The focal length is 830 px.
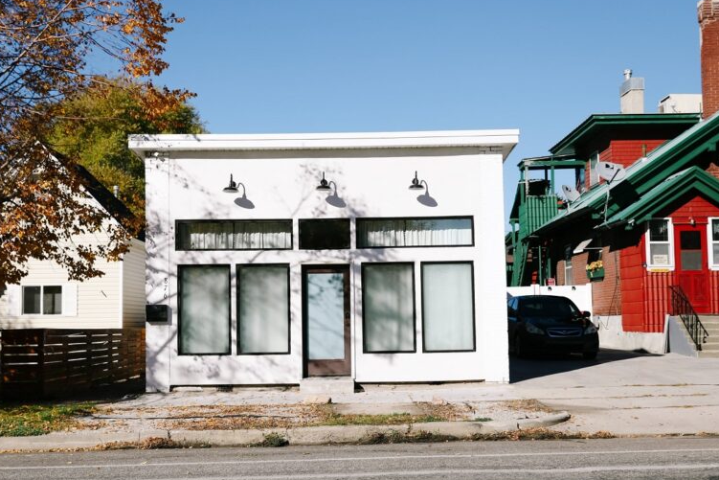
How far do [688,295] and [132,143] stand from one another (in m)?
16.8

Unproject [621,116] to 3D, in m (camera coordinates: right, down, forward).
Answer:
(9.69, -4.56, 31.49)

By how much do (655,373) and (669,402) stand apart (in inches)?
193

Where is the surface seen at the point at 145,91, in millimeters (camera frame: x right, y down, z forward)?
(-4330, -2996, 16580)

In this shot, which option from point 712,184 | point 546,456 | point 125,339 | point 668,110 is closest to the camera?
point 546,456

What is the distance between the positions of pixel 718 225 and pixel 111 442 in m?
20.4

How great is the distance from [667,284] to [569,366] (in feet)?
20.5

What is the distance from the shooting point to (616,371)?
18203 millimetres

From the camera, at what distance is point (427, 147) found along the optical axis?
16742 millimetres

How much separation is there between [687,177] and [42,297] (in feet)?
64.9

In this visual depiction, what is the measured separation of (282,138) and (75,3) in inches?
180

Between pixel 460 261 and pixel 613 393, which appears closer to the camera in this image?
pixel 613 393

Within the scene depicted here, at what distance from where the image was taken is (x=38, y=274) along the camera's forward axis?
25437 mm

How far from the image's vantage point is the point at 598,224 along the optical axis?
28.0 metres

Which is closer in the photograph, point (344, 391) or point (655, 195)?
point (344, 391)

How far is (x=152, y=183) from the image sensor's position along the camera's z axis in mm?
16622

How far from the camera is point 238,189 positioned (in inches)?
656

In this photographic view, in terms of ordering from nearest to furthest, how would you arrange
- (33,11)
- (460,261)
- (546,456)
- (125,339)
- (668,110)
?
(546,456)
(33,11)
(460,261)
(125,339)
(668,110)

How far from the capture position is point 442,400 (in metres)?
13.7

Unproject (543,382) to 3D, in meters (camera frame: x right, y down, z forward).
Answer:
(3.63, 2.83, 16.55)

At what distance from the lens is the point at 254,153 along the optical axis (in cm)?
1670

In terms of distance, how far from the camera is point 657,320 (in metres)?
24.5

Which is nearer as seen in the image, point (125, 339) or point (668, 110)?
point (125, 339)
